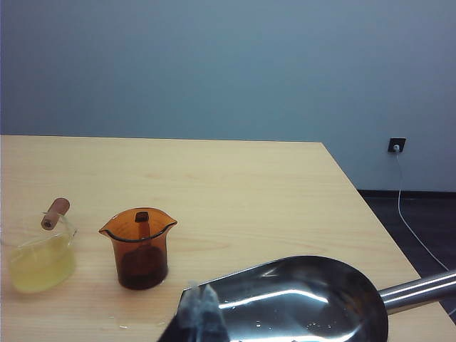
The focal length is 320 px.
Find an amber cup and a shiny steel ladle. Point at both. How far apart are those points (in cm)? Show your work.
Amber cup: at (140, 246), depth ≈ 29.8 cm
Shiny steel ladle: at (313, 300), depth ≈ 28.2 cm
Gap across the image ≈ 16.1 cm
Depth gap = 29.8 - 28.2 = 1.6 cm
Straight-line distance = √(gap across the image² + depth gap²) = √(16.1² + 1.6²) = 16.2 cm
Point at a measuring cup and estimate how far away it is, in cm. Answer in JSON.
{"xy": [42, 252], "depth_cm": 32.0}
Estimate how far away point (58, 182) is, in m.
0.52
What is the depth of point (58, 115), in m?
1.73
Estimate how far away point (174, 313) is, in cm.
29.7
